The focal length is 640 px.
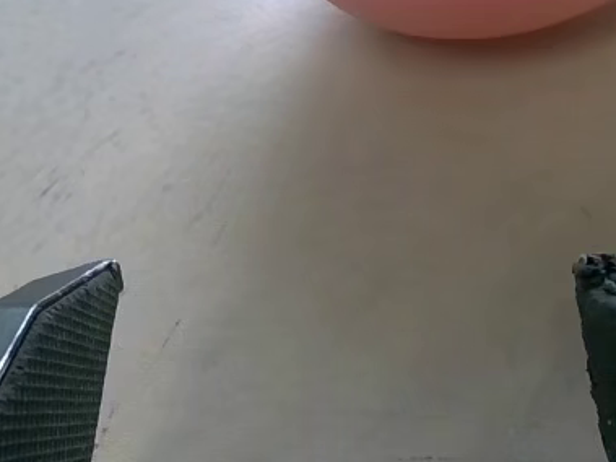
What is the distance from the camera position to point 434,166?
15.2 cm

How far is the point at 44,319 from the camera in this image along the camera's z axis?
2.92 inches

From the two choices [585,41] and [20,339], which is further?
[585,41]

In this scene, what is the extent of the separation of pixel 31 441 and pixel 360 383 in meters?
0.07

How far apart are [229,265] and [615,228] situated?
0.265 ft

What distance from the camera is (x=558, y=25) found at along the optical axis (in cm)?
17.4

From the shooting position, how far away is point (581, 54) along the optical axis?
6.51 inches

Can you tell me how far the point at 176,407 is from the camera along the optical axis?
0.414 feet

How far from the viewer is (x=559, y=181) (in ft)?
0.46

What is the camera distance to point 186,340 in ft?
0.45

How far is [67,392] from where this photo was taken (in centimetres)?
7.7

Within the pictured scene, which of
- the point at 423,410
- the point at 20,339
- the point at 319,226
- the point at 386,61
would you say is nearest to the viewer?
the point at 20,339

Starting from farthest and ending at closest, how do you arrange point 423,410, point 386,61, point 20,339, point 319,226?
1. point 386,61
2. point 319,226
3. point 423,410
4. point 20,339

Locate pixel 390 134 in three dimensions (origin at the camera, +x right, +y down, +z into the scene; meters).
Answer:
(0.021, -0.024, 0.163)

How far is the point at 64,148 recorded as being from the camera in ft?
0.62

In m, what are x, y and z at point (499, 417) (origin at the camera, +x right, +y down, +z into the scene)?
(0.033, 0.032, 0.111)

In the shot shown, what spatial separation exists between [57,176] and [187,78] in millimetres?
49

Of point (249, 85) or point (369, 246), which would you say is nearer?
point (369, 246)

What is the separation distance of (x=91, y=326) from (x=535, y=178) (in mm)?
99

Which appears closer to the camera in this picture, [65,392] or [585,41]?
[65,392]

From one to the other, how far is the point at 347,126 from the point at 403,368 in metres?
0.07

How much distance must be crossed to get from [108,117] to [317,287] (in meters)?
0.10

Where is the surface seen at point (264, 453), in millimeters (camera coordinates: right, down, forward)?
(-8, 40, 117)
